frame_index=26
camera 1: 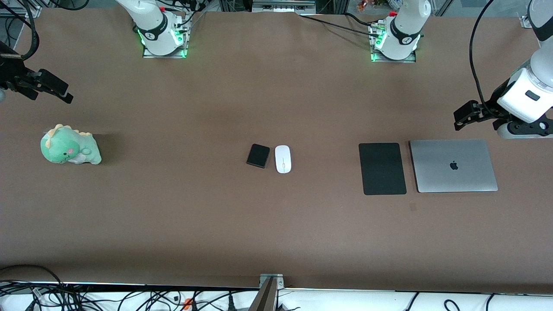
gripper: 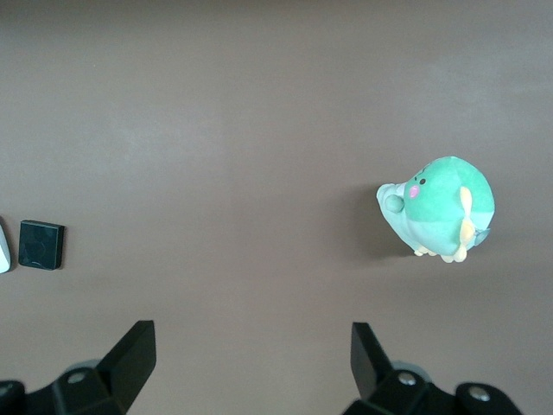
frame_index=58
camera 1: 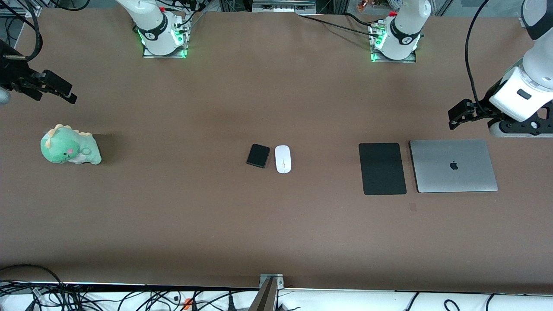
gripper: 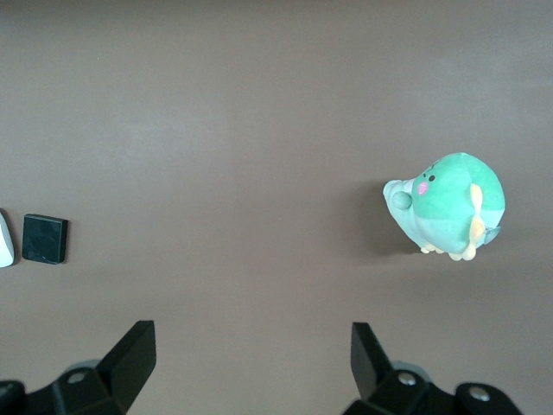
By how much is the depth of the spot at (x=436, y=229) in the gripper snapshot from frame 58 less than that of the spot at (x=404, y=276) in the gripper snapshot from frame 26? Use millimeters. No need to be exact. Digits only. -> 169
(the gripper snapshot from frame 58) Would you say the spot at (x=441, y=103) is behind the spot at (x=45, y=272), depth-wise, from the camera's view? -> no
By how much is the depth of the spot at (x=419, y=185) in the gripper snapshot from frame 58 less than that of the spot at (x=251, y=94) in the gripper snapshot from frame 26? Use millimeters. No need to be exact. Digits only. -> 143
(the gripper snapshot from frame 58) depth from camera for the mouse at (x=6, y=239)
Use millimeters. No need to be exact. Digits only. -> 615
